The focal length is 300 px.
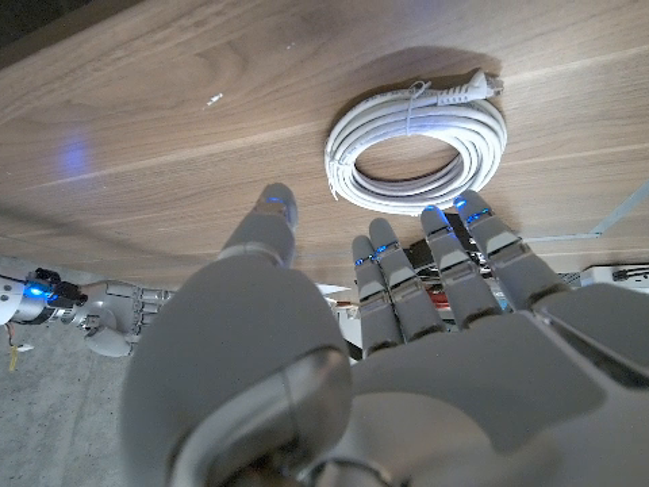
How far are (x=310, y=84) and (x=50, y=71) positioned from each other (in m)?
0.181

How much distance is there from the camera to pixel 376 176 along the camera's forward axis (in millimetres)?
321

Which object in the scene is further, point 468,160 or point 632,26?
point 468,160

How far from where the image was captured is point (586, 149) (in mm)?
251

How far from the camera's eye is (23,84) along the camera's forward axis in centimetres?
24.9

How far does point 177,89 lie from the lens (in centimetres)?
23.7

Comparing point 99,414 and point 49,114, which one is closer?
point 49,114

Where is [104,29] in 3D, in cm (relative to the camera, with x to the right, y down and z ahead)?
(-13.0, -11.7, 19.8)

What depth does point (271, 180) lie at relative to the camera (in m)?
0.349

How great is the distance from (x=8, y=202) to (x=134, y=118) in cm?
35.7

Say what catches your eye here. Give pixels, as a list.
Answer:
- coil [417,134]

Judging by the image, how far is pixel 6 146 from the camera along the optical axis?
1.095ft

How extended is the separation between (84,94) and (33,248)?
67.2cm

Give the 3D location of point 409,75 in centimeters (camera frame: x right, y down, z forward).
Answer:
(5.8, -10.4, 20.2)

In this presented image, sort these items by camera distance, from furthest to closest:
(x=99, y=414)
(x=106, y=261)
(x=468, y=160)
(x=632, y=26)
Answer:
(x=99, y=414), (x=106, y=261), (x=468, y=160), (x=632, y=26)

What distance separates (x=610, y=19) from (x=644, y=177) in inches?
8.56

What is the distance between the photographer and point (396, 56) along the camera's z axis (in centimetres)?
19.1

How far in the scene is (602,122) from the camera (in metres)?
0.220
